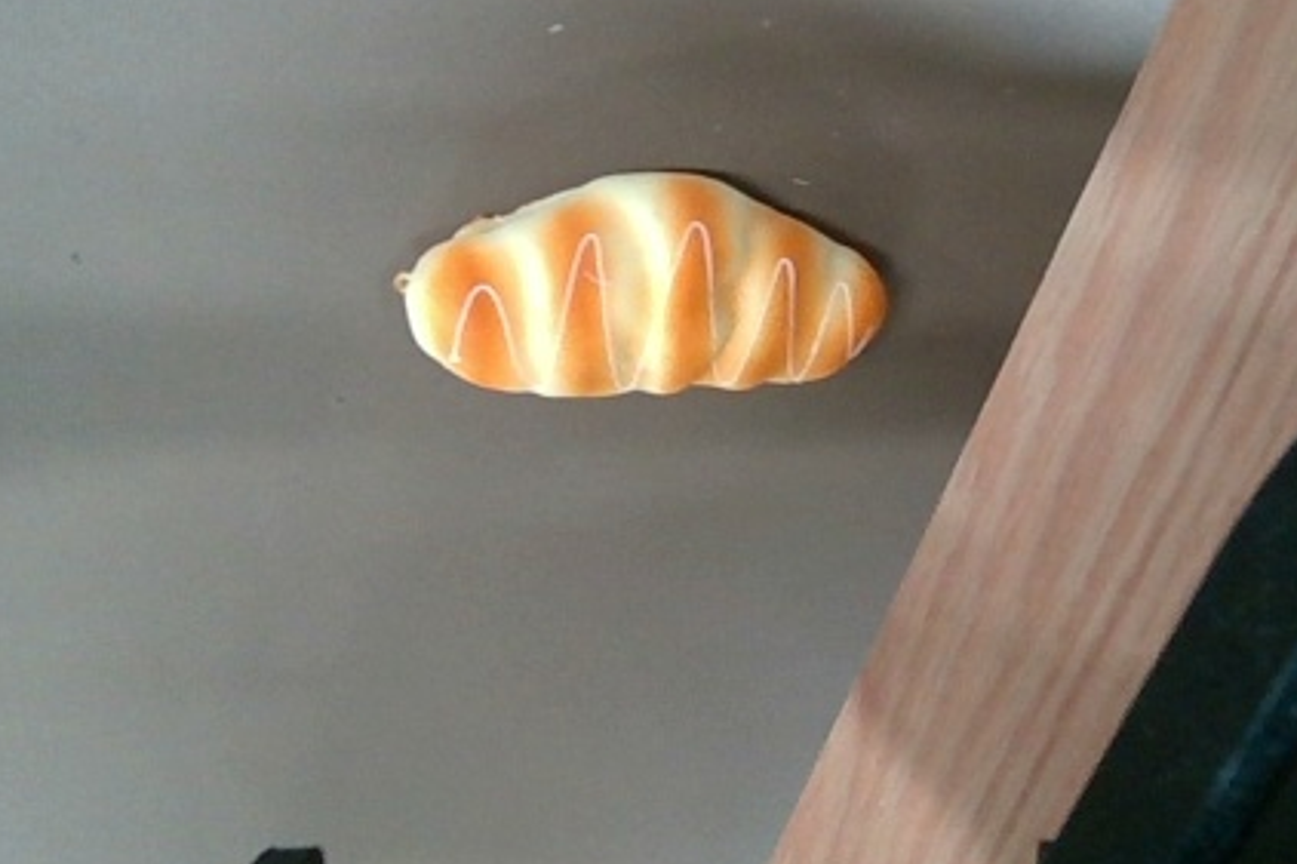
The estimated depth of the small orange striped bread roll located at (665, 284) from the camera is 31.2 centimetres.
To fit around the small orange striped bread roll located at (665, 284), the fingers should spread 5.9 centimetres.
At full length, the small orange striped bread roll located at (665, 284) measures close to 13.1 centimetres.
